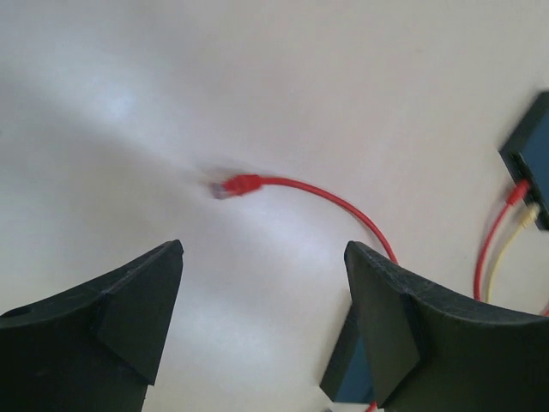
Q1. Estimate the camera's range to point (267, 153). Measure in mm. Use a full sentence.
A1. In camera coordinates, point (267, 153) has a depth of 261 millimetres.

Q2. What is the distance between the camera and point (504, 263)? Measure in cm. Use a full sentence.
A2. Relative to the camera, point (504, 263) sits at a depth of 42.7 centimetres.

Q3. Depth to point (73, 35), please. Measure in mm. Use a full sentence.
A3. The camera sees point (73, 35) at a depth of 195 millimetres.

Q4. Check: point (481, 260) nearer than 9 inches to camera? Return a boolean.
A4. False

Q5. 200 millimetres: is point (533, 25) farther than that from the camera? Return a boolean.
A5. True

